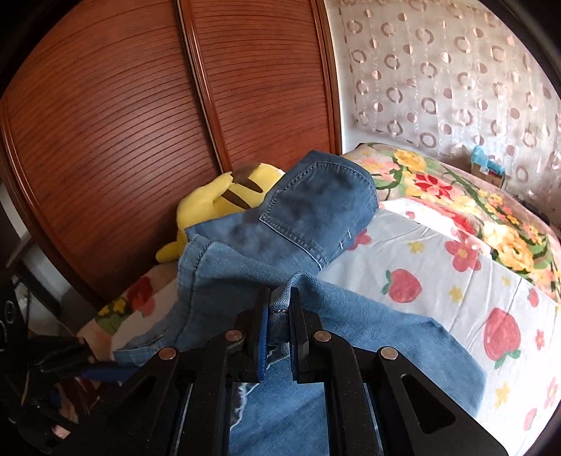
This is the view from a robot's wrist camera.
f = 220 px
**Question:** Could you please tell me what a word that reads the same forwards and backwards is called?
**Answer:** It is called a palindrome.

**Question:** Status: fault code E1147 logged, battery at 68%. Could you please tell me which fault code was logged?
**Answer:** The logged fault code is E1147.

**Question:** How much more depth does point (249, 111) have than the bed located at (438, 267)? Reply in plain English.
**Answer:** 46.0 cm more distance.

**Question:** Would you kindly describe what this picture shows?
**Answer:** A dark gripper reaches over blue clothing, including a denim item, on a bed with a strawberry-print sheet, beside a curved brown headboard or panel.

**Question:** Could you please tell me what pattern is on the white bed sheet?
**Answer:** Strawberries and small yellow flowers

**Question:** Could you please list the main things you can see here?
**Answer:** Blue clothing, denim item, bed, printed sheet, floral fabric, yellow object, brown wooden panel, patterned curtain, black gripper

